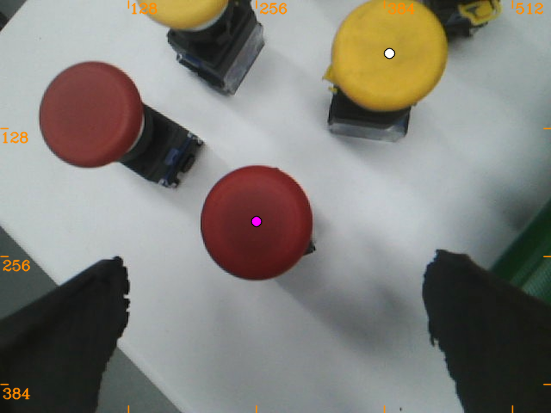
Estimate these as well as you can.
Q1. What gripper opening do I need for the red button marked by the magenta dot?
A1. 3.8 centimetres

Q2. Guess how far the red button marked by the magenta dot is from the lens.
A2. 13.9 centimetres

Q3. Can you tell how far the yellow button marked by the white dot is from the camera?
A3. 14.0 centimetres

